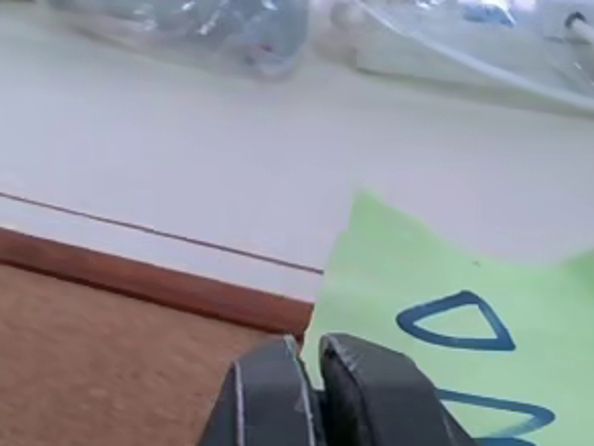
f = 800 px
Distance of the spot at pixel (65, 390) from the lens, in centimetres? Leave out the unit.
20.8

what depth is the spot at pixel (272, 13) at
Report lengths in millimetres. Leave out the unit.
480

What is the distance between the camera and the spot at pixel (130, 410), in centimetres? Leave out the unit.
20.4

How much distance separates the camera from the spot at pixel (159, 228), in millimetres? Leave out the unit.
300

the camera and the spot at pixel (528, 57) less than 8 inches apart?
Nope.

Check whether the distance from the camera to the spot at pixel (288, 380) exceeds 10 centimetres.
Nope.

